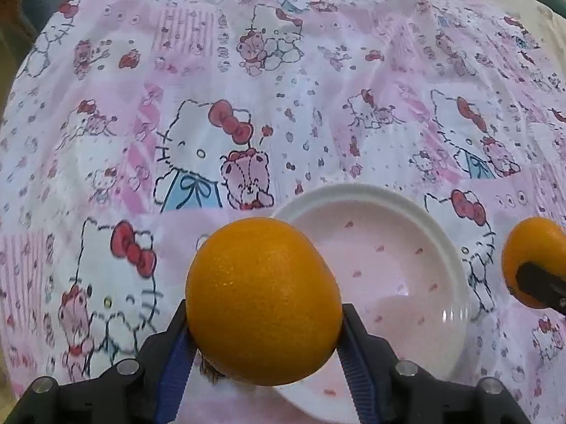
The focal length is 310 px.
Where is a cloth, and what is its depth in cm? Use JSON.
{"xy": [240, 73], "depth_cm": 32.6}
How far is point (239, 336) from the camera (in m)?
0.084
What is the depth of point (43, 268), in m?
0.224
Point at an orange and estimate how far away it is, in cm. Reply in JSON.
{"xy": [263, 299], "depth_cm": 8.6}
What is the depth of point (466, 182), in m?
0.284
